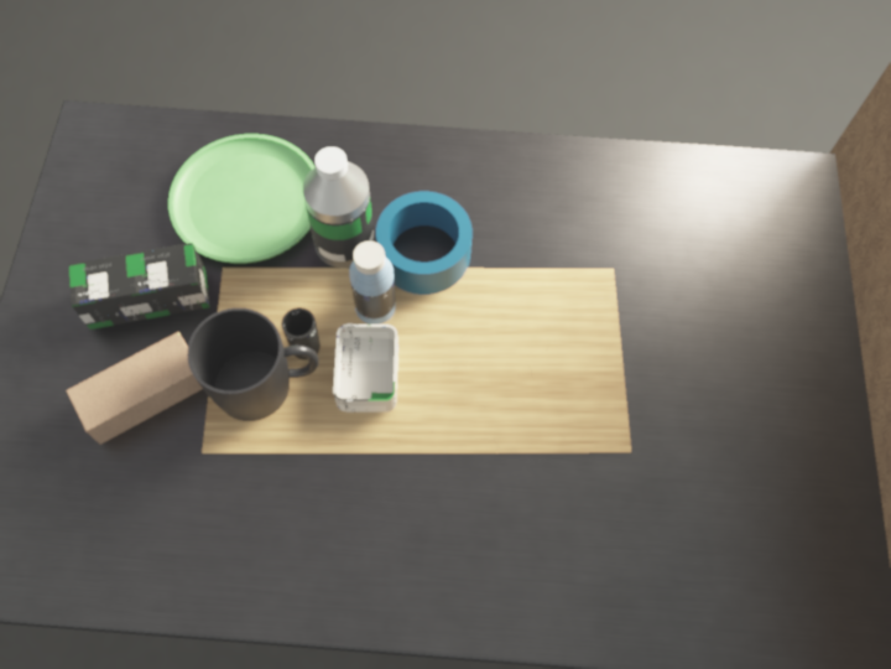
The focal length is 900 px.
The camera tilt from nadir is 25°.
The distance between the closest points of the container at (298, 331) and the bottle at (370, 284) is 2 inches.
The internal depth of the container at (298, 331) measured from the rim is 2 inches.
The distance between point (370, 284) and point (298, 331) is 4 inches.
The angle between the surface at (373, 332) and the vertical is 2°.
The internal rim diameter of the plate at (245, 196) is 6 inches.
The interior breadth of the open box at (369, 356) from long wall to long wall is 2 inches.
